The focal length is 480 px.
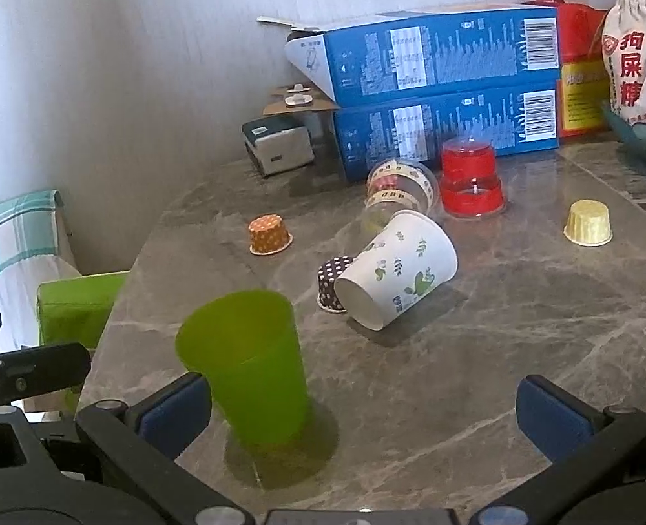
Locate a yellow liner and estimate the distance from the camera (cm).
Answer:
(588,223), 40.8 cm

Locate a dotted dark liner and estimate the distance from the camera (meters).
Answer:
(328, 279), 0.411 meters

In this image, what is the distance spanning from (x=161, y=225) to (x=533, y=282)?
1.728ft

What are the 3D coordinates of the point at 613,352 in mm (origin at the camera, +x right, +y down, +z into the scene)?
(209, 65, 298)

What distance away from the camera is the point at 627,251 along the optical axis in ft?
1.29

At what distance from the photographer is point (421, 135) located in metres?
0.63

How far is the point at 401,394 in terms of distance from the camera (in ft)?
1.06

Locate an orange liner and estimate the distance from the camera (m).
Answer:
(267, 233), 0.530 m

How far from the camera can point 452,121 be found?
24.29 inches

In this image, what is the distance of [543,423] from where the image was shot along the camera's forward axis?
0.351 feet

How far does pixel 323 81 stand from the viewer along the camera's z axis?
0.58 meters

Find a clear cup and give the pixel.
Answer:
(398, 194)

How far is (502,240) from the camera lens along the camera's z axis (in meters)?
0.46

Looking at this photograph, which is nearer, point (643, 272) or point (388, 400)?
point (388, 400)

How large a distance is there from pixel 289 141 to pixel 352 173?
0.473 feet

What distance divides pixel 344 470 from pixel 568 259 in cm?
28.2

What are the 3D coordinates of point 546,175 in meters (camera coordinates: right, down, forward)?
(0.285, -0.113, 0.564)

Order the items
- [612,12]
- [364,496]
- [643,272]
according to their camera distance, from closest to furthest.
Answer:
[364,496], [643,272], [612,12]

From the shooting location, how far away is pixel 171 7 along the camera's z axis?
75.3cm

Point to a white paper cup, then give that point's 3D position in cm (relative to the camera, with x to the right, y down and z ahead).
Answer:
(396, 278), at (5.6, 1.2, 36.1)

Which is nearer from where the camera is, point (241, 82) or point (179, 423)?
point (179, 423)

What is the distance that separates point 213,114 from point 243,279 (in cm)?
47.7
